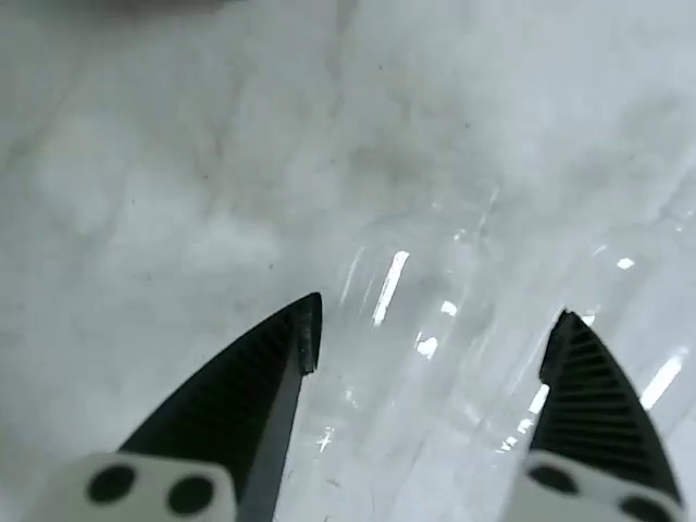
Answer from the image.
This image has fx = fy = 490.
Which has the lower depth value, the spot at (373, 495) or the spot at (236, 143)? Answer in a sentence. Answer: The spot at (236, 143) is closer to the camera.
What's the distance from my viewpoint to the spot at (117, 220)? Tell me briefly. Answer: Estimated at 13.5 cm.
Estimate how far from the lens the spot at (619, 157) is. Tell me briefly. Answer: Depth: 12.8 cm.
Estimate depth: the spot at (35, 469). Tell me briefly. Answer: 17.1 cm or so.
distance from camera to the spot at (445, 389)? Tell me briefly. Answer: 15.6 cm or so.
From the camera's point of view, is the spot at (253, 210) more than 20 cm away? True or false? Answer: False.
